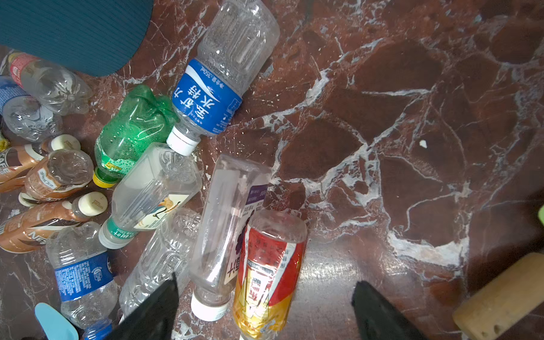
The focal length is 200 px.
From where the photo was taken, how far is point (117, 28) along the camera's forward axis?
0.263m

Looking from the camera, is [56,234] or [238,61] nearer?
[238,61]

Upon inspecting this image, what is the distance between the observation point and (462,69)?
0.193 metres

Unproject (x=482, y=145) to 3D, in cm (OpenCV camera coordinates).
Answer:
(18.4, -2.0, 18.7)

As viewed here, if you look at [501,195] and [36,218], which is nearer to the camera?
[501,195]

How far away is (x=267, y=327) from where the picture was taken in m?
0.180

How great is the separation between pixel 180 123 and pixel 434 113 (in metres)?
0.250

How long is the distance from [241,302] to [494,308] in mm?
195

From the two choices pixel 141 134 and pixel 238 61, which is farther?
pixel 141 134

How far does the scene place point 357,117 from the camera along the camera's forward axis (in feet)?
0.704

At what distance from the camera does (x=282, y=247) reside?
171 mm

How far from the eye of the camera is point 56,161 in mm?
265

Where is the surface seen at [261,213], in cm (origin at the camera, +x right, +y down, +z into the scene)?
(-1.2, 4.2, 20.6)

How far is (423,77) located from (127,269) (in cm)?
43.6

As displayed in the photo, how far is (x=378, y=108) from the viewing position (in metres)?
0.210

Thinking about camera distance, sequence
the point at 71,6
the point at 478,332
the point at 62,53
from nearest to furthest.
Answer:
the point at 478,332, the point at 71,6, the point at 62,53

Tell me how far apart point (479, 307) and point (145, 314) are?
0.745 ft

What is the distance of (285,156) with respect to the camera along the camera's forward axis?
234 mm

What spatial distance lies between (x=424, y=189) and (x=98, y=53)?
1.390 feet

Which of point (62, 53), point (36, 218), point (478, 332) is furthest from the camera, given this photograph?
point (36, 218)

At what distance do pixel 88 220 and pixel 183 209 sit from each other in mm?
204

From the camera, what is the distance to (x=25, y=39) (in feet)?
0.721

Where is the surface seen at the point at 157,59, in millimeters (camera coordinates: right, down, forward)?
(-165, -149, 288)
